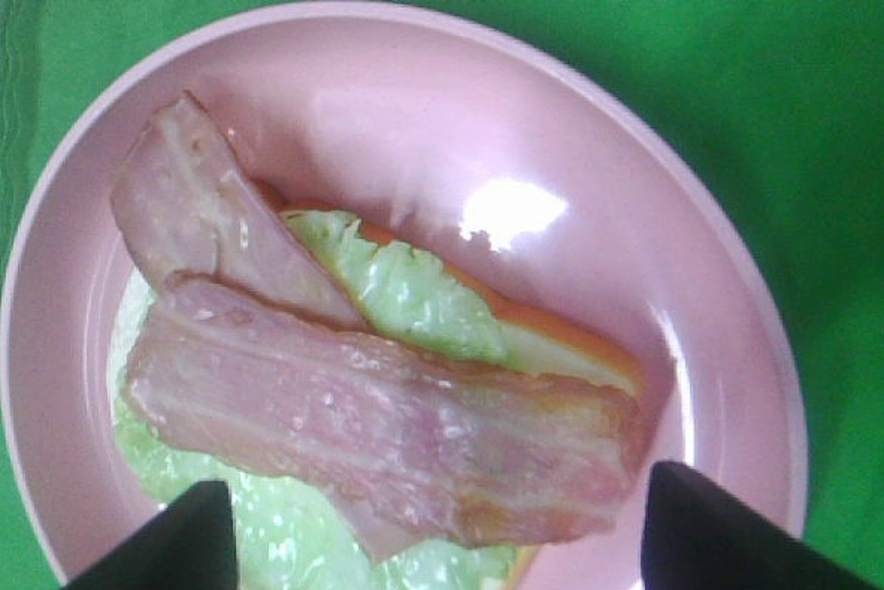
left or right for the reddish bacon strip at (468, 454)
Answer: Right
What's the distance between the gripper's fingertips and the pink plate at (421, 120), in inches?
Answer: 4.2 inches
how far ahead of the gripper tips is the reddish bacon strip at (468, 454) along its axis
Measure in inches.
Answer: 2.1 inches
